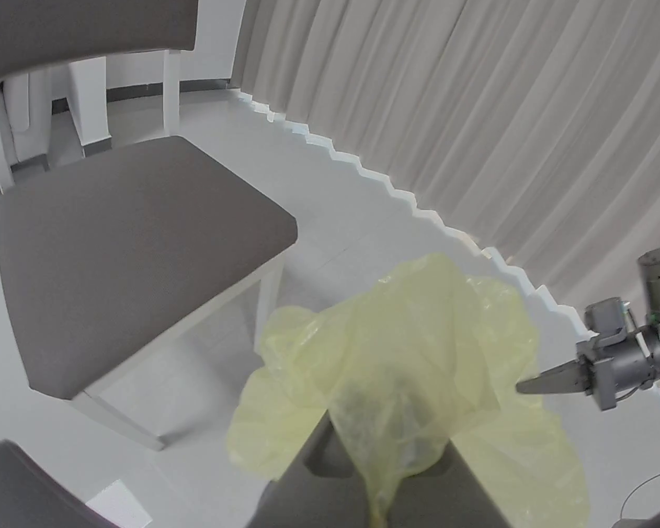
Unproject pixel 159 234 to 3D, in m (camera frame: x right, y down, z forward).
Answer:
(-0.215, -0.031, 0.314)

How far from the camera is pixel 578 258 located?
3.271 feet

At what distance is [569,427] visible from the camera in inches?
27.55

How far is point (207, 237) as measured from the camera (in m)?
0.33

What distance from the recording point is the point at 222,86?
1.88 metres

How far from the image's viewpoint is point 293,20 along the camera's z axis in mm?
1301

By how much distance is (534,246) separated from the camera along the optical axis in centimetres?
112.2

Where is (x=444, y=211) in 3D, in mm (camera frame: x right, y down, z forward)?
(612, -275, 1351)

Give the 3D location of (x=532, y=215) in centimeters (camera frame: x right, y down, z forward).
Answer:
(98.9, -21.9, 108.6)

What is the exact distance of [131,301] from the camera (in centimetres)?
25.0

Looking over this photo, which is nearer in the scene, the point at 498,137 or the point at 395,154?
the point at 498,137

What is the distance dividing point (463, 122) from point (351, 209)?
68.7 cm

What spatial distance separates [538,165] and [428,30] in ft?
2.74

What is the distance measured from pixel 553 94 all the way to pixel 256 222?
4.231 ft

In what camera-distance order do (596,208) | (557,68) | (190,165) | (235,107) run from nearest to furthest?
1. (190,165)
2. (557,68)
3. (596,208)
4. (235,107)

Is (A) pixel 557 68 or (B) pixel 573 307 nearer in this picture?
(A) pixel 557 68

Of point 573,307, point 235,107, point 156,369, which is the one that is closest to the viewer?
point 156,369

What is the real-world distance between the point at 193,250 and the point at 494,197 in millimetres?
1318

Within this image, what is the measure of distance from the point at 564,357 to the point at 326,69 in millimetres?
1985

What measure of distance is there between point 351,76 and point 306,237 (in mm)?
1017

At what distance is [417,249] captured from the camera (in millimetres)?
1187

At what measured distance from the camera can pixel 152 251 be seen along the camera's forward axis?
0.967ft

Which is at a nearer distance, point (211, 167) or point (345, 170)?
point (211, 167)
